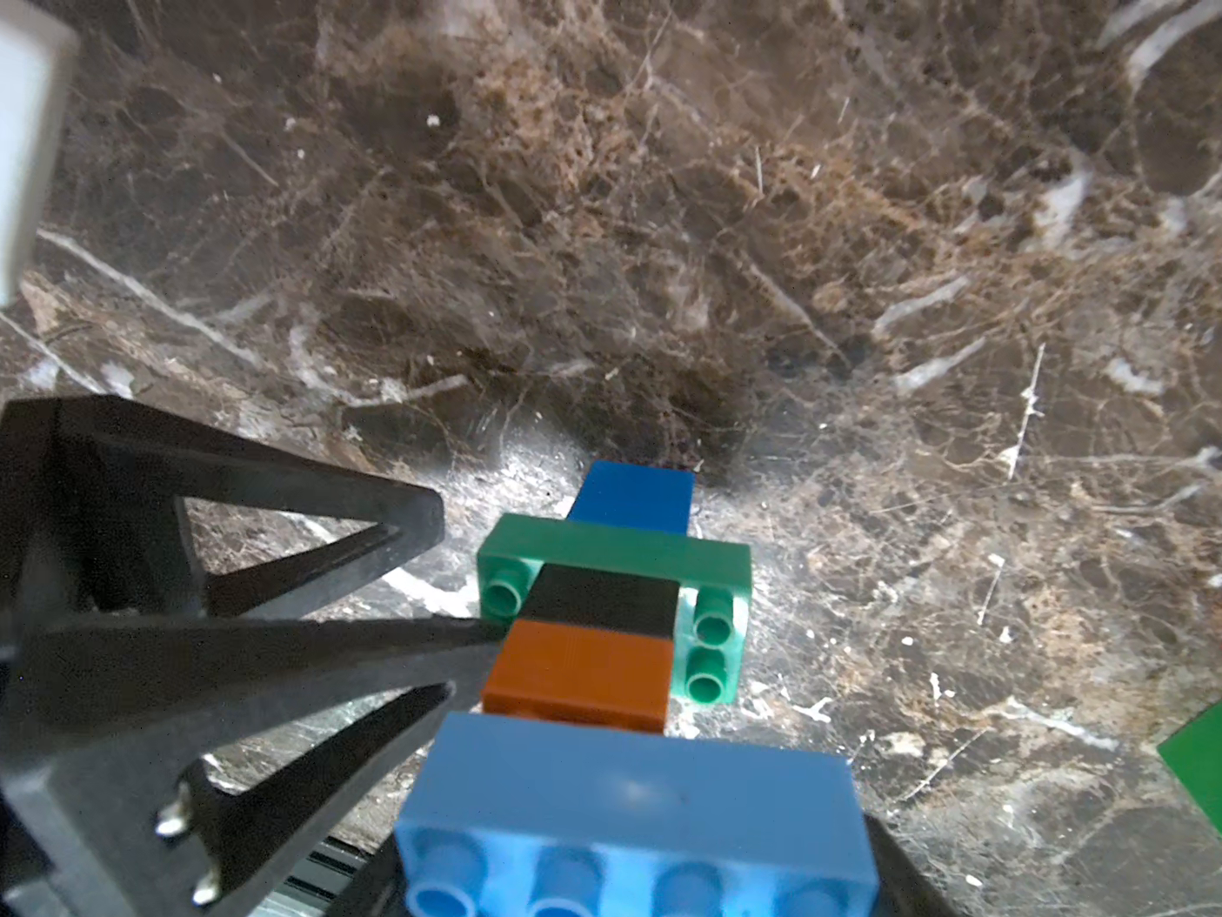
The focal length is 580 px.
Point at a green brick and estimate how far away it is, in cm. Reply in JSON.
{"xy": [712, 624], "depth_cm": 13.1}
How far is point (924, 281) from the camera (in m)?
0.150
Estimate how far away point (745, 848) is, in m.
0.077
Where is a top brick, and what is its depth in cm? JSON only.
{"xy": [632, 813], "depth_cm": 8.0}
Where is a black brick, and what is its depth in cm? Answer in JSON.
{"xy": [600, 597], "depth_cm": 12.1}
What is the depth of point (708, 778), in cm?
8.5
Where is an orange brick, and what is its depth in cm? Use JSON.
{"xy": [579, 668], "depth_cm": 10.5}
